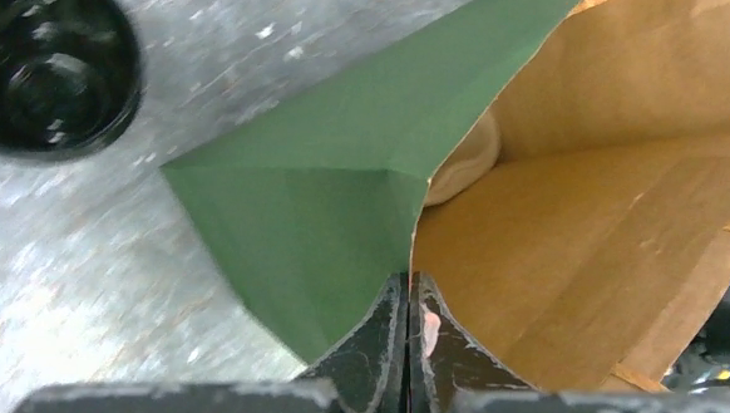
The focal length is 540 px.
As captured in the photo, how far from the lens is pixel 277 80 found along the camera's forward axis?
1.296 feet

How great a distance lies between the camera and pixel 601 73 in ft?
0.935

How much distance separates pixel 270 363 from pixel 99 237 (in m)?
0.137

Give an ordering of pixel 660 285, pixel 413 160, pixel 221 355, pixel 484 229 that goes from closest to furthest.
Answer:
1. pixel 413 160
2. pixel 660 285
3. pixel 484 229
4. pixel 221 355

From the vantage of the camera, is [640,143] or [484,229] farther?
[484,229]

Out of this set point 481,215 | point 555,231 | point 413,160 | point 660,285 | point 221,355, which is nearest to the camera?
point 413,160

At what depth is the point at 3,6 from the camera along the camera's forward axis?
27.5 cm

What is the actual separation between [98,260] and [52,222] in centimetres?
3.4

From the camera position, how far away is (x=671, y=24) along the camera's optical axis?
0.238 metres

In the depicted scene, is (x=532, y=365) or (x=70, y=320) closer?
(x=532, y=365)

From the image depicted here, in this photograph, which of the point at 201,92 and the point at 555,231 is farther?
the point at 201,92

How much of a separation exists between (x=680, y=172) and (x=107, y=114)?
0.310m

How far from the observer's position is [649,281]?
0.639 feet

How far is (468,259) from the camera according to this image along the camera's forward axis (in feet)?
0.988

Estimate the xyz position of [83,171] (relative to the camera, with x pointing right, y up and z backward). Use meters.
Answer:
(-0.172, 0.021, -0.350)

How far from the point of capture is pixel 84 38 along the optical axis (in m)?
0.307

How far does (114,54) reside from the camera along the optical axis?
29.6 cm

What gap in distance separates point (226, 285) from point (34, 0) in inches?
7.62

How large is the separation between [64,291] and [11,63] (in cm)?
13.3

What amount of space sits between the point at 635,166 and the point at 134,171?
0.300 meters

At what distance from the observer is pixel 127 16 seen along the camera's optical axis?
24.9 cm

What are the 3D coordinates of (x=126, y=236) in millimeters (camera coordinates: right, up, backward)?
(-150, -19, -357)

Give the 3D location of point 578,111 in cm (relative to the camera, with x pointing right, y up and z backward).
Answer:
(12.8, 5.7, -31.4)
